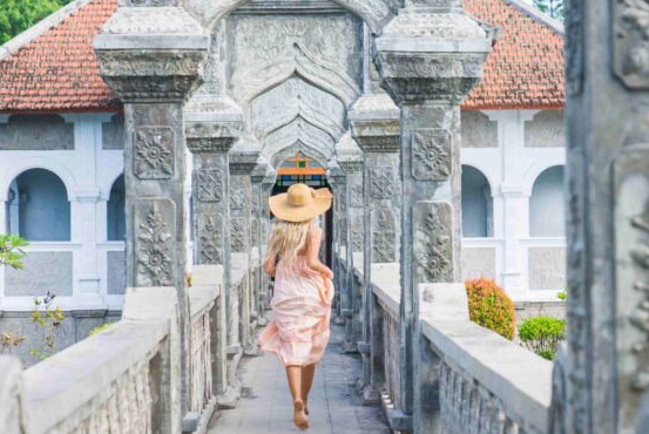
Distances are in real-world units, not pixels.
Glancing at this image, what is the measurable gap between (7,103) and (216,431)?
15.8 meters

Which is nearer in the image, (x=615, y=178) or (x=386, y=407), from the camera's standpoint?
(x=615, y=178)

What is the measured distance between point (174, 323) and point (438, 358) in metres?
1.57

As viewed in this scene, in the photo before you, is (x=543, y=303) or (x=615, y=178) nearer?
(x=615, y=178)

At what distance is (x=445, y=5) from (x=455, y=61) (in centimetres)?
56

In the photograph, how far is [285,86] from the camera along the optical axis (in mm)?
18780

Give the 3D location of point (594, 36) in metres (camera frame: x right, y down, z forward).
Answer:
(0.63, -0.42, 2.96)

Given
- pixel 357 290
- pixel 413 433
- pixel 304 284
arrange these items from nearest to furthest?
pixel 413 433
pixel 304 284
pixel 357 290

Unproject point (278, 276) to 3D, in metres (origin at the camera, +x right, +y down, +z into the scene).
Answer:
(-0.35, 0.46, 9.79)

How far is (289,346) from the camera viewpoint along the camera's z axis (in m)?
9.52

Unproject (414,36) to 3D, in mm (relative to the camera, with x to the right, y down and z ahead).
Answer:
(542, -1078, 7606)

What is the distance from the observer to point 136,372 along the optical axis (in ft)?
19.9

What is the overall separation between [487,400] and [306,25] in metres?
9.50

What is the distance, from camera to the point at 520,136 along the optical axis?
1007 inches

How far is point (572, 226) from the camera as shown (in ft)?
10.3

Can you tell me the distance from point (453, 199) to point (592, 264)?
4.89m

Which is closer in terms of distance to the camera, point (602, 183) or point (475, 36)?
point (602, 183)

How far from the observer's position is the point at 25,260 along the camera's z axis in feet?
80.1

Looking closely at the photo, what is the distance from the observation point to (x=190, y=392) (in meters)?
8.49

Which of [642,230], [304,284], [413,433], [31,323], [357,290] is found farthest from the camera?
[31,323]

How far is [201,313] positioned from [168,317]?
2.86 metres

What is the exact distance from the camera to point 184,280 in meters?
7.83

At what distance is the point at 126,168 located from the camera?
7844mm
